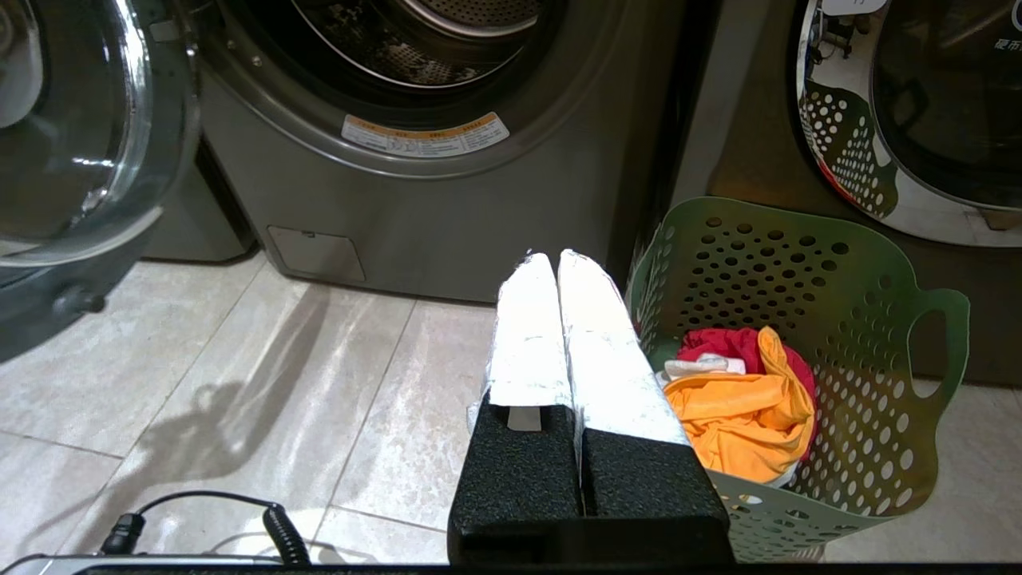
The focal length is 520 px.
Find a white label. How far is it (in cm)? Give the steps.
Pixel: (449, 142)
Edges: (344, 137), (509, 133)
Size in pixels = sqrt((509 - 344)^2 + (137 - 133)^2) = 165 px
True size: about 25.3 cm
Depth = focal length * true size / size in pixels = 520 * 25.3 / 165 = 79.7 cm
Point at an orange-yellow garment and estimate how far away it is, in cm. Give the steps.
Pixel: (746, 414)
Edges: (726, 373), (780, 475)
Size in pixels = sqrt((780 - 726)^2 + (475 - 373)^2) = 115 px
True size: about 13.9 cm
Depth = focal length * true size / size in pixels = 520 * 13.9 / 115 = 62.9 cm
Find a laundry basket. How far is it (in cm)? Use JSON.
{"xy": [746, 264], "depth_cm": 73.9}
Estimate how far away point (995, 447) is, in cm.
78.5
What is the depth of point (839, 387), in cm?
67.8
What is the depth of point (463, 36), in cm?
115.5
